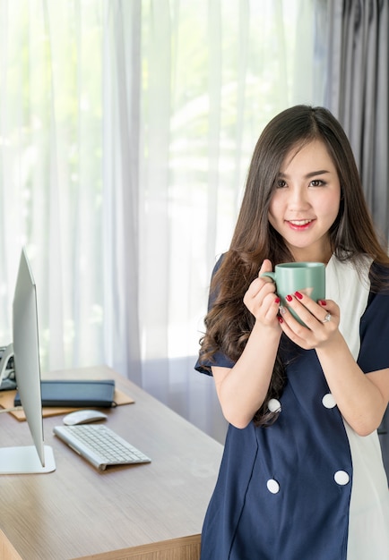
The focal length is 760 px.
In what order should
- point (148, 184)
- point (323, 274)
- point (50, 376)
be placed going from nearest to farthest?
point (323, 274), point (50, 376), point (148, 184)

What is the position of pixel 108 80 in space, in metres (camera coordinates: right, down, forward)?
(-0.32, -0.74, 2.84)

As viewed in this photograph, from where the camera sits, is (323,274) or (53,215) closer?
(323,274)

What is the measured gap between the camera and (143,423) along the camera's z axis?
2096 millimetres

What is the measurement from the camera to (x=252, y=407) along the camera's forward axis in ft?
4.42

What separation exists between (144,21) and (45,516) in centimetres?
198

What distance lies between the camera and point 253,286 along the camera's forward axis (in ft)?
4.10

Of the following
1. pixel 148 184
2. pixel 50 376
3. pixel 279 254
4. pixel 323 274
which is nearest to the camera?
pixel 323 274

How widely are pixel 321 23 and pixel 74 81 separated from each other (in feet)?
3.82

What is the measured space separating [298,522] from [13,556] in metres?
0.54

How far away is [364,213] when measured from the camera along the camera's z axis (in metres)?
1.44

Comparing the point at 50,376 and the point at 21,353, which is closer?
the point at 21,353

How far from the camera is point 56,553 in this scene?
1403 mm

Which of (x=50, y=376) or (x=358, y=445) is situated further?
(x=50, y=376)

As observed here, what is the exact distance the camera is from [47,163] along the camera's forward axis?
277 centimetres

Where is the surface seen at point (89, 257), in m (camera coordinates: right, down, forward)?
(-0.40, -0.09, 2.90)

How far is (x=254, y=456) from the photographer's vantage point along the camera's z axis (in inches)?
54.6

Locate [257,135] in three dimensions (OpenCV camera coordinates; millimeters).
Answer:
(266, -610, 3221)

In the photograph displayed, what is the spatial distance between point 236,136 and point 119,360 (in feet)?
3.39

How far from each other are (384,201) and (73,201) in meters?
1.41

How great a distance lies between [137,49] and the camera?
2.87 meters

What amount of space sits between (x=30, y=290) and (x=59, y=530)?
49 centimetres

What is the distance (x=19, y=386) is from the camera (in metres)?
1.87
